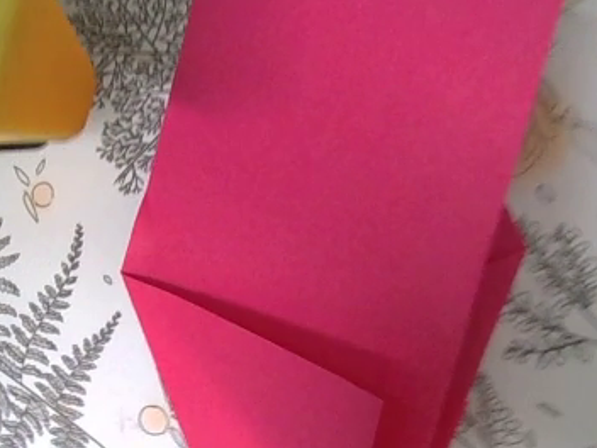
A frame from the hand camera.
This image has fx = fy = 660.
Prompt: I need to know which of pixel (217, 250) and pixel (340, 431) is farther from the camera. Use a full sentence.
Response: Of pixel (217, 250) and pixel (340, 431), the camera is farther from pixel (217, 250).

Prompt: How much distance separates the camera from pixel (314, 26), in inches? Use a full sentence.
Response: The estimated depth of pixel (314, 26) from the camera is 6.7 in.

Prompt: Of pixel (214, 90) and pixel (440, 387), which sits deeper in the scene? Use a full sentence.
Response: When pixel (214, 90) and pixel (440, 387) are compared by camera distance, the farther is pixel (214, 90).

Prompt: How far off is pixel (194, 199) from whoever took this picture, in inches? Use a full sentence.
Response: Pixel (194, 199) sits 6.9 in from the camera.

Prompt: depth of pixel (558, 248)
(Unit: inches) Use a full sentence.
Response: In this image, the depth of pixel (558, 248) is roughly 6.5 in.

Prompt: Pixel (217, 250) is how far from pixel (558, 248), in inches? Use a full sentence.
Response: Measured point to point, pixel (558, 248) and pixel (217, 250) are 3.2 in apart.

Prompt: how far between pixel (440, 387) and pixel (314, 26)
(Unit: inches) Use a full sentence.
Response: The segment joining pixel (440, 387) and pixel (314, 26) has a length of 3.6 in.

